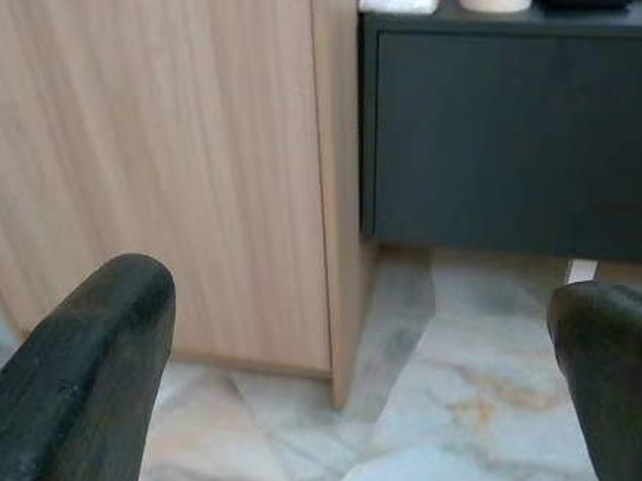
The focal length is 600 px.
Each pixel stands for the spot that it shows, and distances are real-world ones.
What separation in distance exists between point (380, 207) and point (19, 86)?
501mm

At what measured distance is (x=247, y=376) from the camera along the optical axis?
3.353ft

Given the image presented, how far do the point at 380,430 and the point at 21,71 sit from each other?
27.30 inches

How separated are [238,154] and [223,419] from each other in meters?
0.465

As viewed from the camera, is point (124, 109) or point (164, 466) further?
point (164, 466)

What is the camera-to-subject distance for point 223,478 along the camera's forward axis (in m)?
0.867

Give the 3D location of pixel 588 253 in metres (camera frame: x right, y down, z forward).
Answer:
(0.393, 0.019, 0.884)

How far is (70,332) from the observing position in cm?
7.2

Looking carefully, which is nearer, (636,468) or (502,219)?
(636,468)

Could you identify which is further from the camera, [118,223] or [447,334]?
[447,334]

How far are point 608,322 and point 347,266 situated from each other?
2.502 feet

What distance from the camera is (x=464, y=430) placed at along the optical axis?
0.920 m

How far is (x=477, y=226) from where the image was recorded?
89.4cm

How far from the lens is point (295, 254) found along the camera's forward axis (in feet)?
2.542

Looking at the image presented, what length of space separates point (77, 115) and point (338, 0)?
13.01 inches

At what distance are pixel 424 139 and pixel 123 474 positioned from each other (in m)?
0.786

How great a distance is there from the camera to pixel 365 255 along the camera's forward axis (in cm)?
102.1

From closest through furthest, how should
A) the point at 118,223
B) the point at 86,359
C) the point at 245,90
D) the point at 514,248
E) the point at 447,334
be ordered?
the point at 86,359 → the point at 245,90 → the point at 118,223 → the point at 514,248 → the point at 447,334

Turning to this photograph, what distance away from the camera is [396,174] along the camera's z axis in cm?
86.9

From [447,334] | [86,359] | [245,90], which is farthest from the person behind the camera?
[447,334]

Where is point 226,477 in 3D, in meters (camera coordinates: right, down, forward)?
(-0.138, 0.347, 0.867)

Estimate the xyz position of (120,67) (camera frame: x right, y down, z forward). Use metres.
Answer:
(-0.219, -0.188, 0.661)

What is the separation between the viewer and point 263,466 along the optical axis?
34.70 inches
